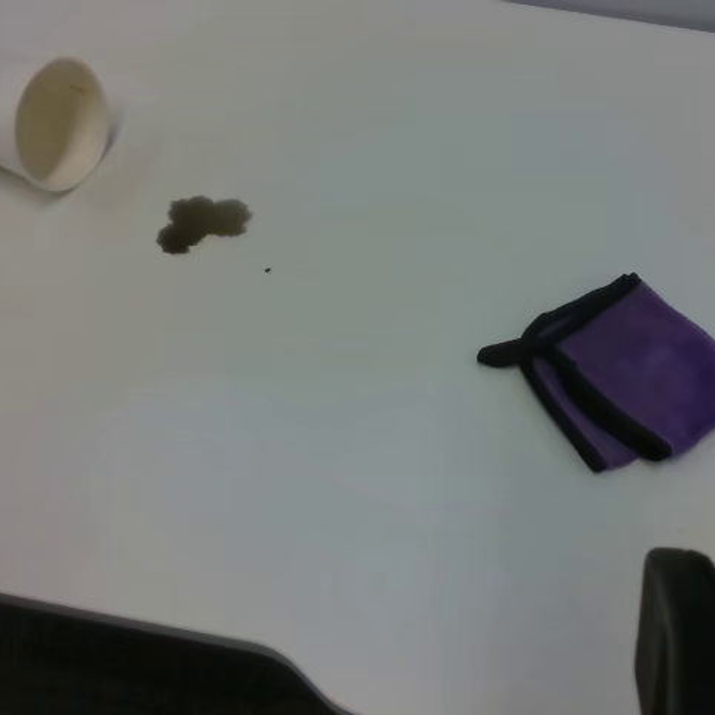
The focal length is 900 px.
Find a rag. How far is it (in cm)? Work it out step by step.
Position in the image: (639, 367)
Edges: (553, 310), (693, 444)
Span in the image = √((693 − 553)² + (444 − 310)²) = 194 px
Actual span ≈ 11.8 cm
Distance from the camera = focal length × actual span ÷ span in the image = 900 × 11.8 ÷ 194 = 54.7 cm
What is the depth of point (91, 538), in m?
0.49
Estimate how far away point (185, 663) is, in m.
0.46
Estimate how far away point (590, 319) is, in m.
0.57
